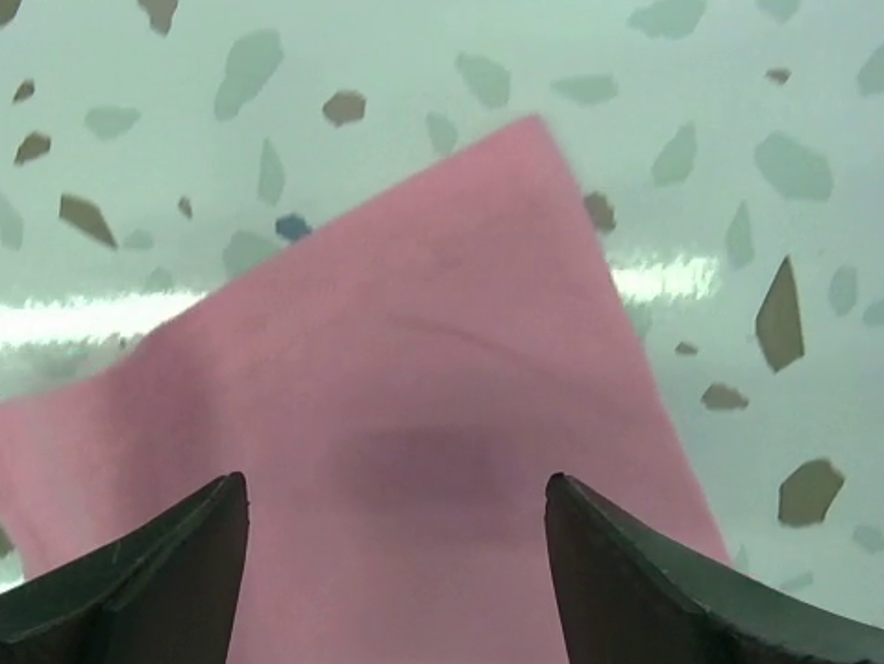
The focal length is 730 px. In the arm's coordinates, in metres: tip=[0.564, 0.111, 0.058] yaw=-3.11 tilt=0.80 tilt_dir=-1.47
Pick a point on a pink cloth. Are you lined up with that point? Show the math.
Pink cloth: pixel (433, 354)
Where the gripper would land if lowered straight down: (405, 467)
Gap right in the picture ≈ 0.008 m
Gap up in the picture ≈ 0.028 m
Picture right, in the arm's axes = (cos(yaw), sin(yaw)) = (cos(-3.11), sin(-3.11)) = (-1.000, -0.032)
Picture up, in the arm's axes = (-sin(yaw), cos(yaw)) = (0.032, -1.000)
Move = gap right * picture right + gap up * picture up = 0.008 * (-1.000, -0.032) + 0.028 * (0.032, -1.000) = (-0.007, -0.028) m
New position = tip + move = (0.564, 0.111) + (-0.007, -0.028) = (0.557, 0.083) m
Distance to move = sqrt((-0.007)^2 + (-0.028)^2) = 0.029 m
Lined up (within 0.02 m)? 0.029 >= 0.02, so no
